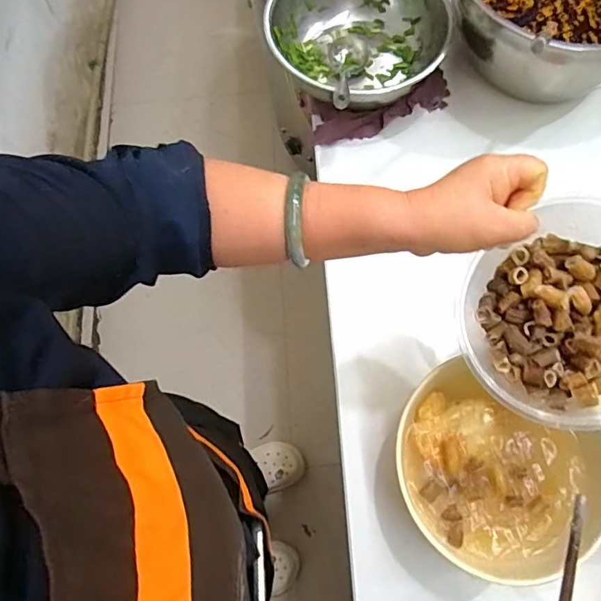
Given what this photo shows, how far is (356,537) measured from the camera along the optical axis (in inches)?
22.04

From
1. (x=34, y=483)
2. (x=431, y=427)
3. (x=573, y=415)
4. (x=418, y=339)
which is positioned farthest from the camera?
(x=418, y=339)

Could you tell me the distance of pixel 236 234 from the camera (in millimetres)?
371

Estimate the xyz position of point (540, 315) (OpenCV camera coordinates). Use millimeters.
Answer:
(191, 12, 385)

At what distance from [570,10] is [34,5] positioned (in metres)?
1.366

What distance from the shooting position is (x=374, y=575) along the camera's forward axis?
54.4 centimetres

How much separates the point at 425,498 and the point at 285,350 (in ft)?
3.167

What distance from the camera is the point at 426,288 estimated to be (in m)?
0.581

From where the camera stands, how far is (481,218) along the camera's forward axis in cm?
34.3

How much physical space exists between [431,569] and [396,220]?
395mm

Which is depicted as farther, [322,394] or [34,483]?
[322,394]

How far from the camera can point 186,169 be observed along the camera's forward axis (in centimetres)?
35.9

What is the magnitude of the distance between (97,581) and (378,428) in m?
0.410

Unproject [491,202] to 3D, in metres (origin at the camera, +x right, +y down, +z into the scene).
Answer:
(0.137, -0.070, 0.346)

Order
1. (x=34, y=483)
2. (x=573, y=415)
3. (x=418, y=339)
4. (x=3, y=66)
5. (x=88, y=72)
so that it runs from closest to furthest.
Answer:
(x=34, y=483) < (x=573, y=415) < (x=418, y=339) < (x=3, y=66) < (x=88, y=72)

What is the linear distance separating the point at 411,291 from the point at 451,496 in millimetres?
223

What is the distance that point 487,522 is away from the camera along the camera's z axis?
49.5 centimetres

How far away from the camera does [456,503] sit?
503 millimetres

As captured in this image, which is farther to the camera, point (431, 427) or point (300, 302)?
point (300, 302)

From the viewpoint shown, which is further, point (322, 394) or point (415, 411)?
point (322, 394)

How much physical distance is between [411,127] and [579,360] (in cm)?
45.4

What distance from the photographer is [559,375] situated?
1.230 feet

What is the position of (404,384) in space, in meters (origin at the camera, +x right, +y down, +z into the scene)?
(0.122, 0.097, 0.583)
